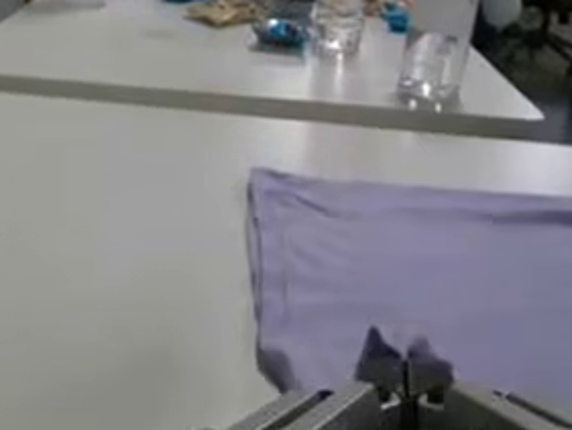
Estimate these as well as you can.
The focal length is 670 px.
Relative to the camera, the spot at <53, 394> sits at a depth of 0.308m.
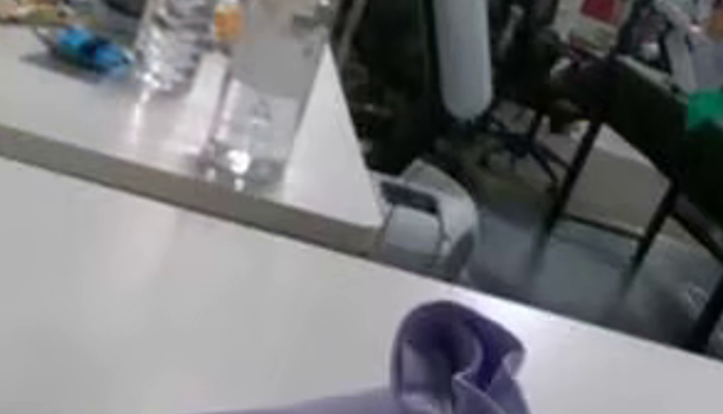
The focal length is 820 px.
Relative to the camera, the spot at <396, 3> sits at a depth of 2.881m.
